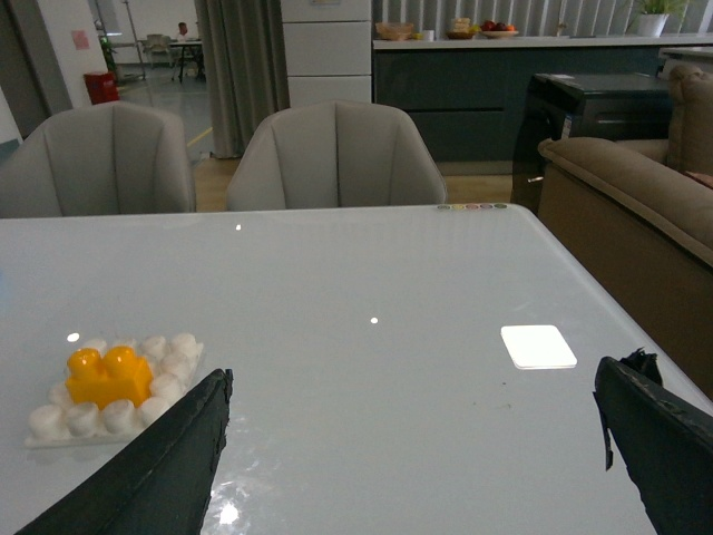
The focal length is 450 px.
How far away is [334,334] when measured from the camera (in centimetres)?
54.7

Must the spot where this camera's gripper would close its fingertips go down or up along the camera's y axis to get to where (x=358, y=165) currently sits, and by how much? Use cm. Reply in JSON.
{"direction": "up", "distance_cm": 26.7}

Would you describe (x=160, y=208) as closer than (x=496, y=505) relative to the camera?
No

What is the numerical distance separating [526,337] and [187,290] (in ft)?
1.537

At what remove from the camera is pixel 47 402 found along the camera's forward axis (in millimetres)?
453

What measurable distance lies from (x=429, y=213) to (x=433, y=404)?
19.24 inches

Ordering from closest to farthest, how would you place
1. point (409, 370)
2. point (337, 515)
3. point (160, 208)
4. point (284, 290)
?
1. point (337, 515)
2. point (409, 370)
3. point (284, 290)
4. point (160, 208)

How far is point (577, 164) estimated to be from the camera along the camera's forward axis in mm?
1399

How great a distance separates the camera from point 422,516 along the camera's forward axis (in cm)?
34.9

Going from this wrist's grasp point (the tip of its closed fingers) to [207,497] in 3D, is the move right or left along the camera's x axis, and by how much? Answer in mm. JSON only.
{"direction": "left", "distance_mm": 38}

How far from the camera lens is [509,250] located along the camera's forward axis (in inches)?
28.82

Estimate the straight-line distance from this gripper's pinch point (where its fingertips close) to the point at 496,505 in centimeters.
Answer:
32.0

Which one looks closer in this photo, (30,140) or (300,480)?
(300,480)

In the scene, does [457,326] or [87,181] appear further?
[87,181]

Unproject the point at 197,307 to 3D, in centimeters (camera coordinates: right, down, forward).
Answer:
(-21.9, 4.7, 60.8)

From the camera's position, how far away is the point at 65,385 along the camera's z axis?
0.423 meters

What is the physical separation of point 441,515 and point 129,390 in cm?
29.5

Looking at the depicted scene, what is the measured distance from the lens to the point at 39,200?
1022mm

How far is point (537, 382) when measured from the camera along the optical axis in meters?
0.470

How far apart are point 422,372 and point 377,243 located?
1.054 ft

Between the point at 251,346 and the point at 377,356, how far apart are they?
5.97 inches

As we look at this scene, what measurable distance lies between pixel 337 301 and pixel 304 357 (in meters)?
0.119

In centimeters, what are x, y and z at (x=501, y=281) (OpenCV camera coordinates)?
(21.1, 1.2, 64.9)

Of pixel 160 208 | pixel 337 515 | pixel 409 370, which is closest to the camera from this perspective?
pixel 337 515

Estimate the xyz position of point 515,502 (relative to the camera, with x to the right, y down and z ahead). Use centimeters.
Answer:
(12.8, 18.6, 35.7)

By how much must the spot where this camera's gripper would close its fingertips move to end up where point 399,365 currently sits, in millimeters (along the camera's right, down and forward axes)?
(39, 81, 399)

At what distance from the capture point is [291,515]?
0.351 metres
